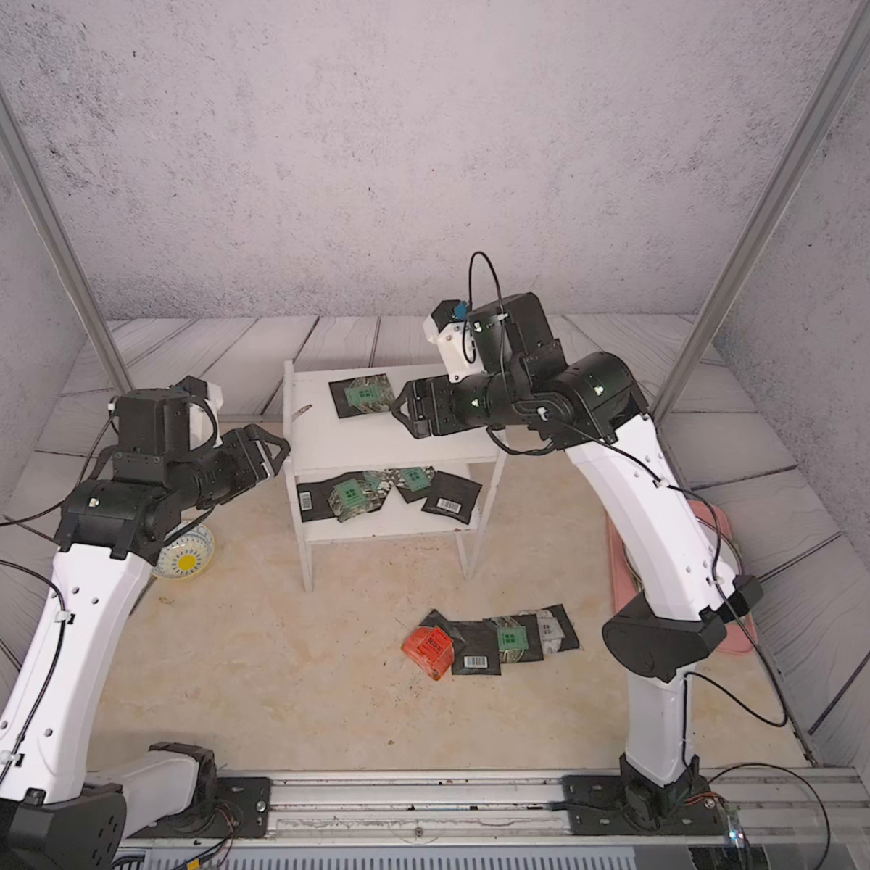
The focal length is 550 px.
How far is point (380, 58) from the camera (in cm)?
76.8
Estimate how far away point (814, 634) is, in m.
0.849
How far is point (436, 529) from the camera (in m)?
0.854
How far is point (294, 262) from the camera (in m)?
1.002
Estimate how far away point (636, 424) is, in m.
0.474
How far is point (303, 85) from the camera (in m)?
0.792
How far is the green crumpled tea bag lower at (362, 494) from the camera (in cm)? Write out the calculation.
Opposite edges: (333, 508), (392, 481)
Physical size ≈ 10.8 cm
Size in pixels = √((392 − 333)² + (508 − 481)²) = 65 px
Distance from the camera = focal length × physical size ÷ size in pixels = 550 × 10.8 ÷ 65 = 91.4 cm
